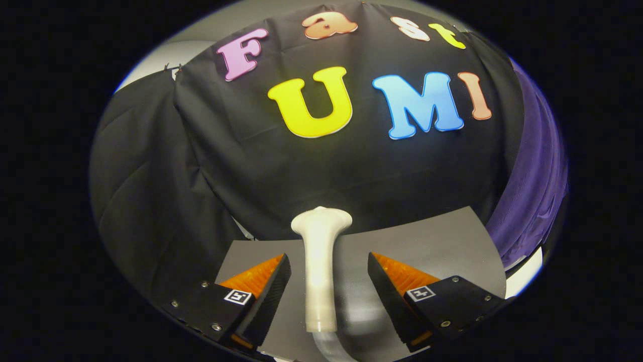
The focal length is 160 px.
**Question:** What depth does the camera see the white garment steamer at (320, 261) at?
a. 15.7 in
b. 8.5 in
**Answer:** b. 8.5 in

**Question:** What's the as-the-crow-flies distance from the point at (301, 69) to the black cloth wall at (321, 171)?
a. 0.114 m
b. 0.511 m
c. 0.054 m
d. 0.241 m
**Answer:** b. 0.511 m

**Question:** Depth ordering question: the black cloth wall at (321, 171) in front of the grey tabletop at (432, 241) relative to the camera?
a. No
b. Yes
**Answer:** a. No

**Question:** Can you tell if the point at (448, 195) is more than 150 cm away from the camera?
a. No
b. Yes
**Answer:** a. No

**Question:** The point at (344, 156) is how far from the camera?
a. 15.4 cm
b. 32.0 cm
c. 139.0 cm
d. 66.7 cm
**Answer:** d. 66.7 cm

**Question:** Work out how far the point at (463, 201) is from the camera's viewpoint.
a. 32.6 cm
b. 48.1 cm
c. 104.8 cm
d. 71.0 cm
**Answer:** d. 71.0 cm

